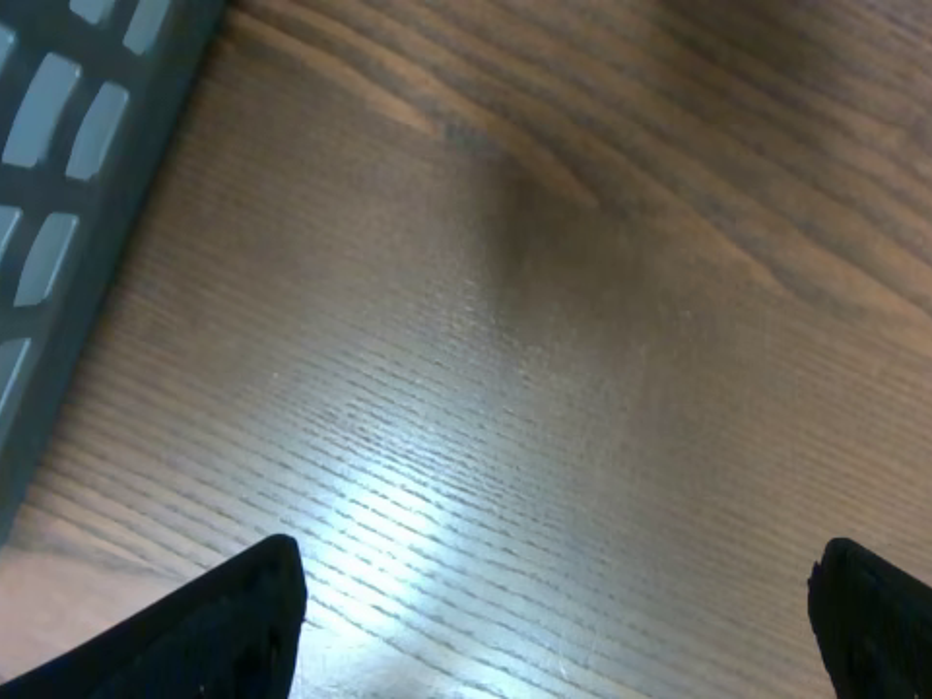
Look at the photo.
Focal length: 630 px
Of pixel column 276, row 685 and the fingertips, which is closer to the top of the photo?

The fingertips.

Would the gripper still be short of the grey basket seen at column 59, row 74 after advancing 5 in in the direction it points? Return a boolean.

False

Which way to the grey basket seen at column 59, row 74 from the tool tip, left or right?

Left.

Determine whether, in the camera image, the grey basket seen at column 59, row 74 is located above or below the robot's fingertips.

Above.

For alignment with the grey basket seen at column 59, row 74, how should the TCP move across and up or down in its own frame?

Left by 4.3 in, up by 2.6 in.

